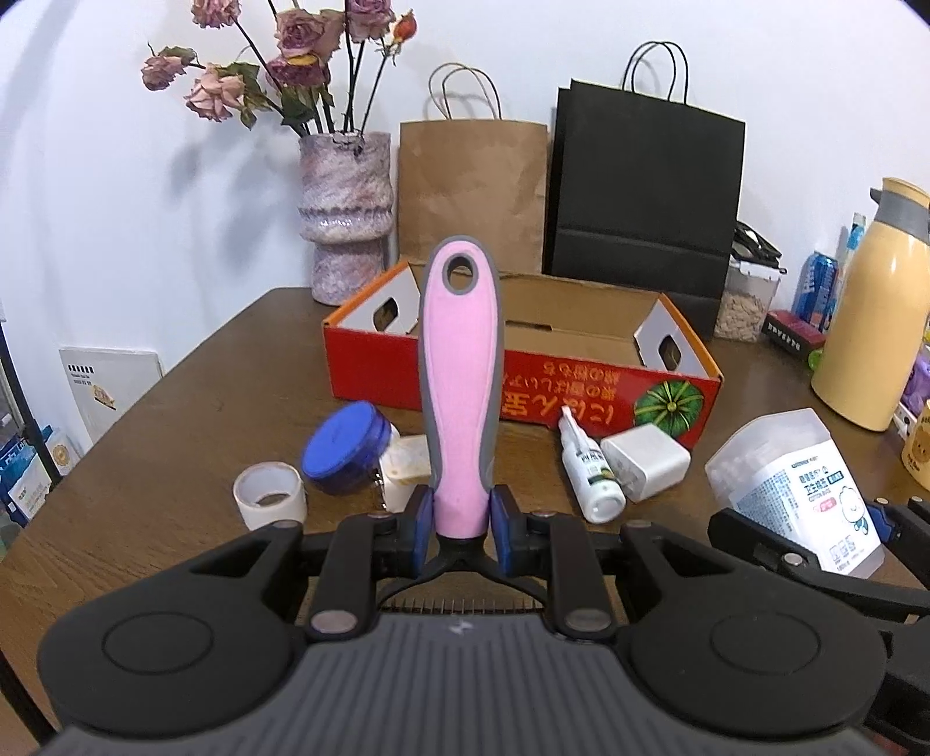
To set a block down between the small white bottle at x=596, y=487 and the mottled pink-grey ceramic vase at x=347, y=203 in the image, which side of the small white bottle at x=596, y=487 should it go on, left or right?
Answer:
Left
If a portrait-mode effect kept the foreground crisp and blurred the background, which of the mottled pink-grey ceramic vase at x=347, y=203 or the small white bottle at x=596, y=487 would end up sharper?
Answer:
The small white bottle
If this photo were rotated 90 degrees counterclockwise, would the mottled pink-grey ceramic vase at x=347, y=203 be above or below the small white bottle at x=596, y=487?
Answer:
Below
